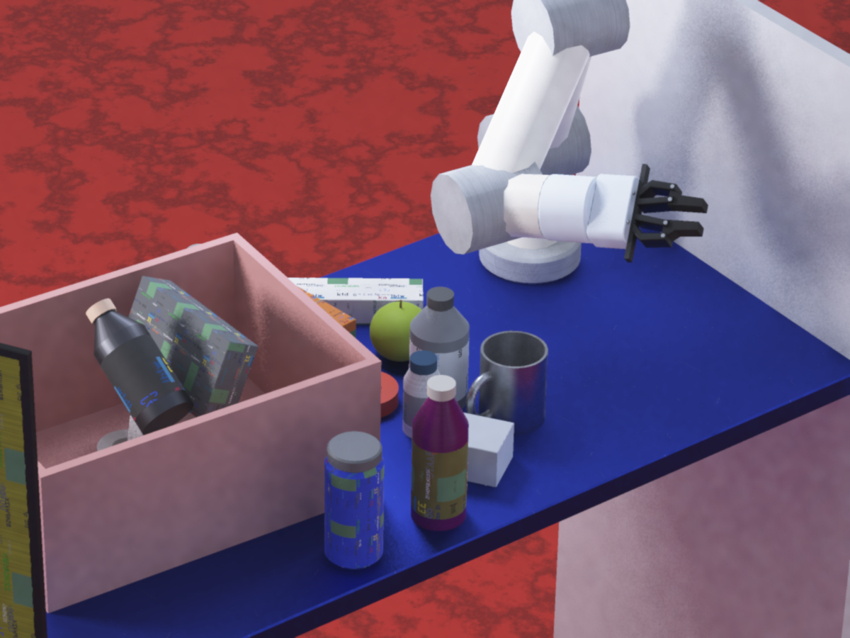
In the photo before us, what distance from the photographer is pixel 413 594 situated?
4.704m

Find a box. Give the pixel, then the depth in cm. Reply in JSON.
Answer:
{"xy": [195, 344], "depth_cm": 357.4}

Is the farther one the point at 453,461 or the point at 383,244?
the point at 383,244

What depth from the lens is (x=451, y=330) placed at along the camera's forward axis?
12.202 feet

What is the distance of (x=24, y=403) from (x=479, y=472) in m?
0.724

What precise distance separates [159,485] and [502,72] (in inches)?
102.43

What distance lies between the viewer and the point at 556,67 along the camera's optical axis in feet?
12.343

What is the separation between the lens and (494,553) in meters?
4.785

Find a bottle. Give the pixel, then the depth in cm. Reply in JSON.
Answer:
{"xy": [137, 369], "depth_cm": 352.3}

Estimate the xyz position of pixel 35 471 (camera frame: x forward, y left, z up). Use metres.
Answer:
(3.112, 0.358, -0.140)

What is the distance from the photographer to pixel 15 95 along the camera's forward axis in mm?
5862

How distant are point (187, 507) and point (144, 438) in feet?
0.356

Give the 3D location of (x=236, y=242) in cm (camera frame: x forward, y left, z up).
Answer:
(374.6, 20.9, 8.4)

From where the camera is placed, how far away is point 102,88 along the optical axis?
5886mm

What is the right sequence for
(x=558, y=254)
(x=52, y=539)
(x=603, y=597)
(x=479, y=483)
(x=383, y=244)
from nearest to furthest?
(x=52, y=539) → (x=479, y=483) → (x=558, y=254) → (x=603, y=597) → (x=383, y=244)

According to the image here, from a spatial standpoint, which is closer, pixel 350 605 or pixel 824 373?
pixel 350 605

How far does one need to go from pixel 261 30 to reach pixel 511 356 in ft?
7.897

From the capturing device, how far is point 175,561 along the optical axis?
3526 mm

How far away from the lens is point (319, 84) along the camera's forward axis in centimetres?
591.4
